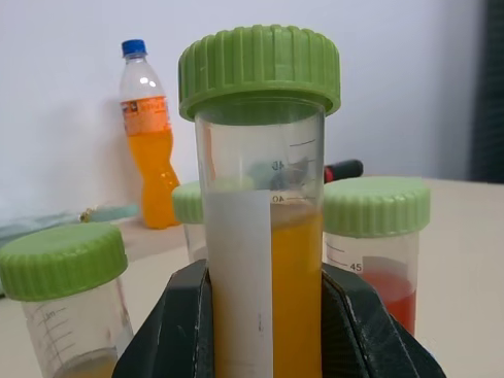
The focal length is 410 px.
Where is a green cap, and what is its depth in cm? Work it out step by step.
Location: (64, 261)
Opposite edges: (0, 276), (123, 246)
Apparent span = sqrt((123 - 0)^2 + (276 - 246)^2) = 127 px
Actual span: about 3.4 cm
Distance from the camera = focal length * actual span / apparent span = 410 * 3.4 / 127 = 11.0 cm
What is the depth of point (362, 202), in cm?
12.3
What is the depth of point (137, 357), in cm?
6.5
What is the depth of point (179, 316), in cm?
7.2
